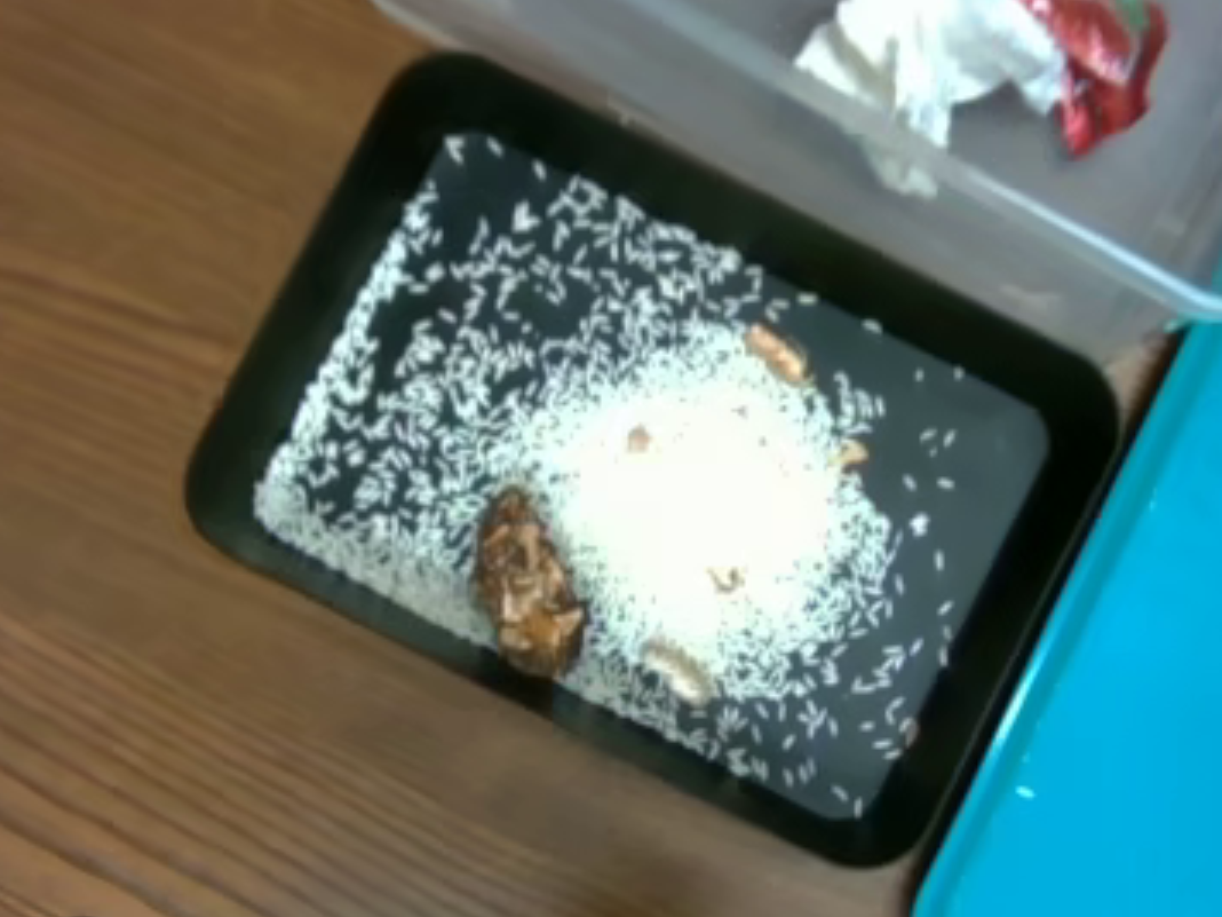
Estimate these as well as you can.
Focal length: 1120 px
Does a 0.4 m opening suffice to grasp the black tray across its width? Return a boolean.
True
